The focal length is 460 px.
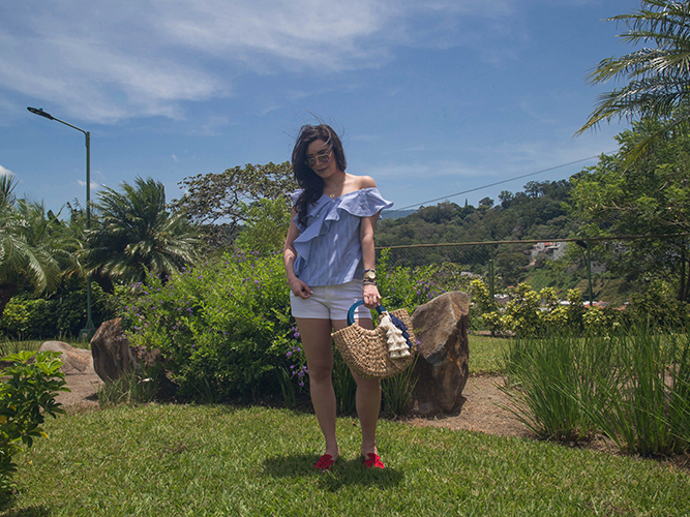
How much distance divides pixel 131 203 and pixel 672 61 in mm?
16600

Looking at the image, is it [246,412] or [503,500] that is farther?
[246,412]

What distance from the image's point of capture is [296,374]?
15.4 ft

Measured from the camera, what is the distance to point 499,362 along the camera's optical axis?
18.8ft

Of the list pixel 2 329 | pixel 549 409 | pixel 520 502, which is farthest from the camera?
pixel 2 329

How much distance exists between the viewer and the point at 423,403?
416 centimetres

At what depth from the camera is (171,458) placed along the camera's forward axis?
2953 mm

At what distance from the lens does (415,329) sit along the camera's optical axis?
4338 millimetres

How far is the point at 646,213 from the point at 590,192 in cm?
381

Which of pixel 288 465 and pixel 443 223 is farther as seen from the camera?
pixel 443 223

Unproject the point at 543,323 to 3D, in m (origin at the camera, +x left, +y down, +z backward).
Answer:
(-4.07, 1.32, -9.44)

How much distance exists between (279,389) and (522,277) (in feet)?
26.9

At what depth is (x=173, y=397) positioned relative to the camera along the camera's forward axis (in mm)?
5080

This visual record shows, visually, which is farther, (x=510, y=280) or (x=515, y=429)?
(x=510, y=280)

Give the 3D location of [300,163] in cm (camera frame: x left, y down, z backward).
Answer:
(26, -55, -267)

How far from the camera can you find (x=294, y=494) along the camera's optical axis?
2.32 metres

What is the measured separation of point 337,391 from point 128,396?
2.40 meters

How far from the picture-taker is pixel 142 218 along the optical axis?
54.7 feet

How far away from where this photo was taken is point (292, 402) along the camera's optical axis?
4506 mm

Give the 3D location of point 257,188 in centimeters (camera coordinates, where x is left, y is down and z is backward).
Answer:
(481, -382, -2514)

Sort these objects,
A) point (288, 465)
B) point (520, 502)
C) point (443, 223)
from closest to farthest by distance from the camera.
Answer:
point (520, 502), point (288, 465), point (443, 223)

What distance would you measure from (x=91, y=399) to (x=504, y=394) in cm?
499

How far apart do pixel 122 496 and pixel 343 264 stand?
5.54 feet
